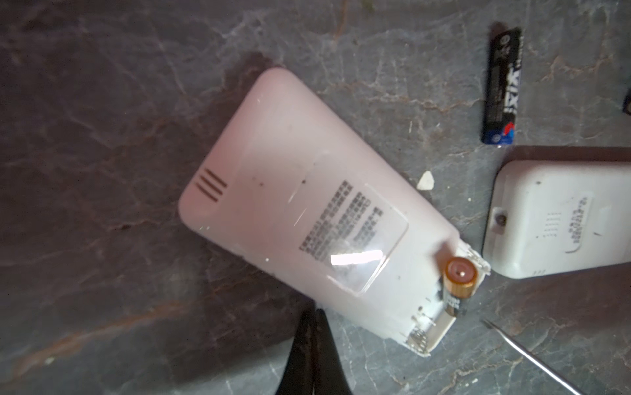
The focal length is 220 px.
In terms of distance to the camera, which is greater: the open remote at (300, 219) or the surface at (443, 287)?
The surface at (443, 287) is more distant.
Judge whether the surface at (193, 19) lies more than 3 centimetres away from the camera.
Yes.
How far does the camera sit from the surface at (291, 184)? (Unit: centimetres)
Depth: 6.9 centimetres.
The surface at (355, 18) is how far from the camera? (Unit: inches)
3.1 inches, roughly.
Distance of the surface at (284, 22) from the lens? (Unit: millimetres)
Approximately 74 millimetres.
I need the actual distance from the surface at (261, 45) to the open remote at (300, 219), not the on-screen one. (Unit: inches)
It's about 2.2 inches.
